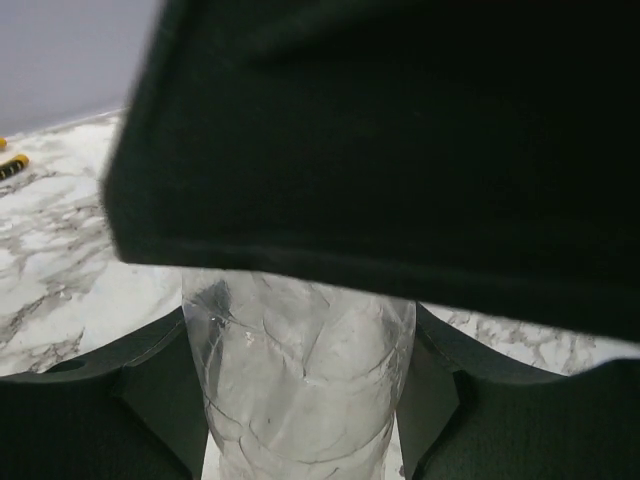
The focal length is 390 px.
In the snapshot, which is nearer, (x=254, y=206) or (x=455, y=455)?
(x=254, y=206)

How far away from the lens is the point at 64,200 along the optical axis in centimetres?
43.9

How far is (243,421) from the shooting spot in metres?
0.09

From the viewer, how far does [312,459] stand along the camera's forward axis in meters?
0.09

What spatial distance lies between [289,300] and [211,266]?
0.03 m

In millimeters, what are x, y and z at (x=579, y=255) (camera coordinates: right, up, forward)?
(23, -1, 35)

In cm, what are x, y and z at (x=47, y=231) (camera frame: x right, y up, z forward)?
(-29.1, 1.4, 40.9)

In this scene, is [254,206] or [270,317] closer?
[254,206]

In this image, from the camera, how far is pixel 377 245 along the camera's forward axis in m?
0.04

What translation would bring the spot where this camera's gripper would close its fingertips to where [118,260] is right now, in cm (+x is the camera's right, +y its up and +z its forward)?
(-20.8, 0.3, 25.9)

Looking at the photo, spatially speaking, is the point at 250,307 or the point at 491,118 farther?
the point at 250,307

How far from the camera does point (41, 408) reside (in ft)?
0.17

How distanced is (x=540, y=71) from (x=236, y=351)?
0.07 meters

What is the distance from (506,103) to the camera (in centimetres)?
3.5

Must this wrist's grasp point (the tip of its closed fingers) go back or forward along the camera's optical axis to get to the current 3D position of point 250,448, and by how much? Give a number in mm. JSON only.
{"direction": "back", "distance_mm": 60}

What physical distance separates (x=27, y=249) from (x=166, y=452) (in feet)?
1.32

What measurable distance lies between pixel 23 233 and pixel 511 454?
1.590 ft

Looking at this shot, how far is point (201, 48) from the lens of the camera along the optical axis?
4.1 centimetres

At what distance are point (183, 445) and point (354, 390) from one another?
0.174 feet

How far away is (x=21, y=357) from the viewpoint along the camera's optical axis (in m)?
0.33

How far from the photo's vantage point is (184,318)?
107 mm

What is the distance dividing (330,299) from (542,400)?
0.04m

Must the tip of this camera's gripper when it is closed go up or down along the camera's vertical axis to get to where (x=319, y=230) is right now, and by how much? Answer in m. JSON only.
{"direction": "up", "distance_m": 0.020}

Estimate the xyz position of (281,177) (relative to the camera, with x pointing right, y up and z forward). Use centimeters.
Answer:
(-0.5, 0.7, 4.3)

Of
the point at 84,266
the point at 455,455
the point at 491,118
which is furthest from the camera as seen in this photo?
the point at 84,266

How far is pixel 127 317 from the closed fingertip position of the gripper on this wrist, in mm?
290

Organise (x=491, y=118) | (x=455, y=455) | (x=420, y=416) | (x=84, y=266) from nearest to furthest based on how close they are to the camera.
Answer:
(x=491, y=118) → (x=455, y=455) → (x=420, y=416) → (x=84, y=266)
